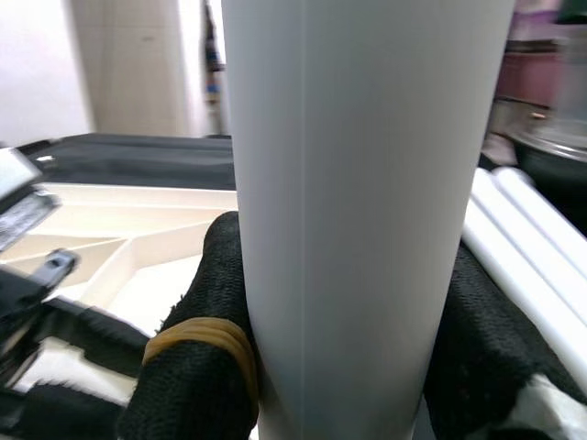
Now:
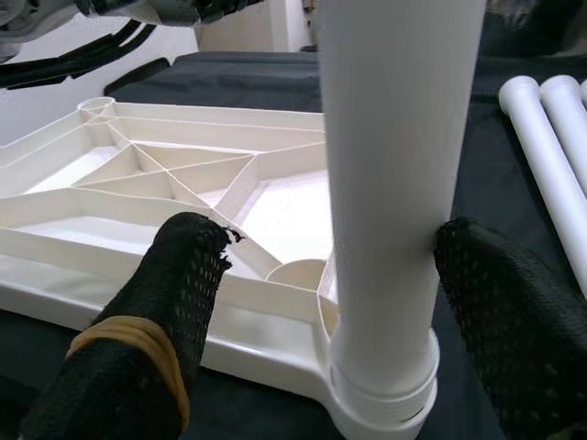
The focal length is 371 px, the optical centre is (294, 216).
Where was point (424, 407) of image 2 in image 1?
out of view
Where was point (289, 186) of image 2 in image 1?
hidden
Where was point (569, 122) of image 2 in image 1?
[501, 209]
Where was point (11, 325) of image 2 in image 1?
out of view
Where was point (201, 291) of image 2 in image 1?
on the gripper
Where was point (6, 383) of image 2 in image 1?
out of view
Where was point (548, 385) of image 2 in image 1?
on the gripper
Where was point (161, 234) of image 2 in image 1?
on the gripper
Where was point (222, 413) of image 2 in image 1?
out of view
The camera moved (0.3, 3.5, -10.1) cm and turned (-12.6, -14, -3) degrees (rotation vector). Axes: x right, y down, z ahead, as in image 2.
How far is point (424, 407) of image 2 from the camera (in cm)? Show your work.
Same point in image 1: out of view, so can't triangulate
Depth by eye ≈ 14.4 cm
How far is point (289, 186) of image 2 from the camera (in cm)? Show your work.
Same point in image 1: hidden, so can't triangulate
Depth by eye ≈ 39.8 cm
